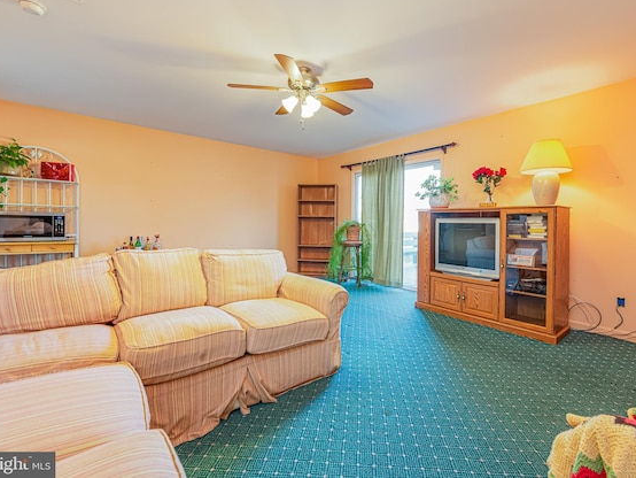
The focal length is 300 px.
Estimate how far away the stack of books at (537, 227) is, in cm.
289.1
